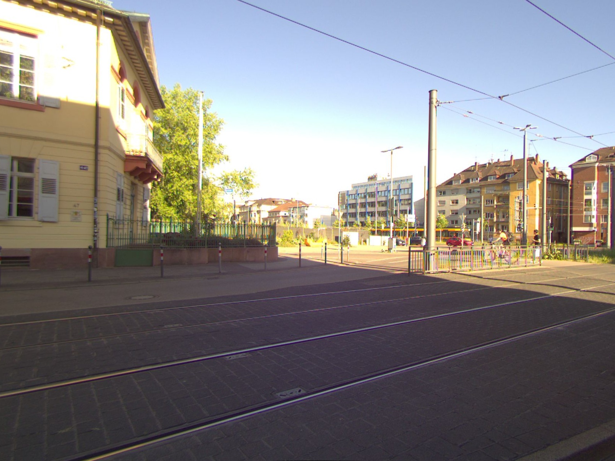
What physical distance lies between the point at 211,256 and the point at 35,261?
6.15 metres

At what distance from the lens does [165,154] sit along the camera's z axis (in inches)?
1963

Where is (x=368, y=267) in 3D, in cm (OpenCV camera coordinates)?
(246, 143, 1524)

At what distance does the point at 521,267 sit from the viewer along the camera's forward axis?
15.0 m

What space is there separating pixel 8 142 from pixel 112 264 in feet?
16.4

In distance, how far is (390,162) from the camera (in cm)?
3339

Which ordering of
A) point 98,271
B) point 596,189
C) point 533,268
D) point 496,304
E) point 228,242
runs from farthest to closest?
point 596,189 → point 228,242 → point 533,268 → point 98,271 → point 496,304

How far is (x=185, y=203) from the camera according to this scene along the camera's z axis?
57.0 meters

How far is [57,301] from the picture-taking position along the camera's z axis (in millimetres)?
7667

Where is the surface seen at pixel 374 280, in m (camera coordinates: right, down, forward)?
(1.91, 1.37, 10.75)

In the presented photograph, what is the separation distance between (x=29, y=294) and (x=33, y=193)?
246 inches

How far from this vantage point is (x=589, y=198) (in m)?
77.8

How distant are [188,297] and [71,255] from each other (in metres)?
8.25

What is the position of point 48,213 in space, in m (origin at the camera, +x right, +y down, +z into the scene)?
(-8.89, -0.55, 13.32)

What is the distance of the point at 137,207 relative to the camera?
20.3 metres

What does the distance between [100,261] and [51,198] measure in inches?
101

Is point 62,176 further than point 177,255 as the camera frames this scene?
No

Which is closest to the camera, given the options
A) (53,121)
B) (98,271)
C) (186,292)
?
(186,292)

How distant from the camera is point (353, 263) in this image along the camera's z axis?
55.4ft

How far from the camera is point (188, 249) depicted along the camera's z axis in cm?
1578

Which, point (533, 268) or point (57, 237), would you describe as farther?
point (533, 268)

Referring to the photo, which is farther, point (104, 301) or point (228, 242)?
point (228, 242)

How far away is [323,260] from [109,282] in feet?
30.9
